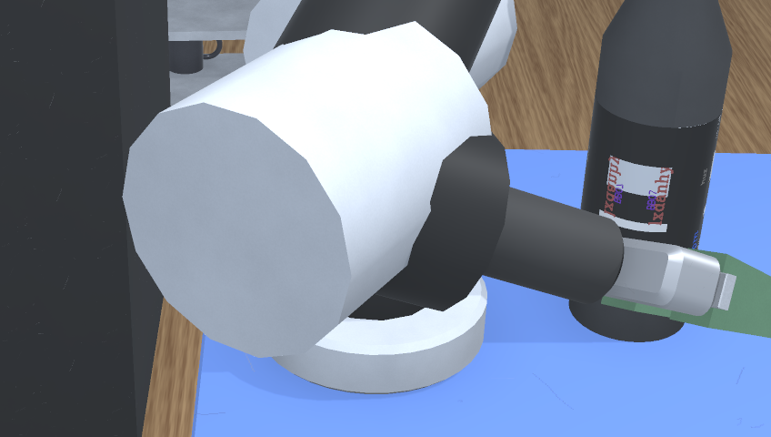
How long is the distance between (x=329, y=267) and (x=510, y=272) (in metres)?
0.121

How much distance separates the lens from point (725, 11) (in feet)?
10.398

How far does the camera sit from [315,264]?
545mm

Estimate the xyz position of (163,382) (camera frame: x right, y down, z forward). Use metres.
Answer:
(-0.292, 0.216, 1.902)

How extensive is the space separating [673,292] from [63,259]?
1.104 m

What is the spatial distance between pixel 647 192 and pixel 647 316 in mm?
88

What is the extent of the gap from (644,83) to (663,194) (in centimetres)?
7.2

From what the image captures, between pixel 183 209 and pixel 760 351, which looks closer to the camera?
pixel 183 209

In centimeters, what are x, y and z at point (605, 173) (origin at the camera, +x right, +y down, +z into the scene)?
(13.2, -2.7, 86.8)

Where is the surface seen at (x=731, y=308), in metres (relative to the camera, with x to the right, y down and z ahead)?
(0.157, 0.041, 0.655)

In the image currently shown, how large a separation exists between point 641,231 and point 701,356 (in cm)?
9.3

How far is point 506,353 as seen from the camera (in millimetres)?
893

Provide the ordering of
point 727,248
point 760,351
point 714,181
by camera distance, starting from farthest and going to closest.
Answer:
point 714,181 > point 727,248 > point 760,351

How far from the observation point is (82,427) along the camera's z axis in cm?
173.2

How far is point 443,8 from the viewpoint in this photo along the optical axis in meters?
0.635

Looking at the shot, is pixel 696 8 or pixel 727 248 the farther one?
pixel 727 248

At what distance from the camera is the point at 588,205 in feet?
2.924

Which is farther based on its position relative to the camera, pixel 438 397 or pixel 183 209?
pixel 438 397

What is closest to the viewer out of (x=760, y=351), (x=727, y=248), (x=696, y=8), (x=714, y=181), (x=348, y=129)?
(x=348, y=129)

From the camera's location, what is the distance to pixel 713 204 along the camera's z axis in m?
1.073

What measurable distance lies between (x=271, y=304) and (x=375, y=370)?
279mm

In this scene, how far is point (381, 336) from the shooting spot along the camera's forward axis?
842mm

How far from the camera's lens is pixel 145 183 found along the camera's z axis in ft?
1.886
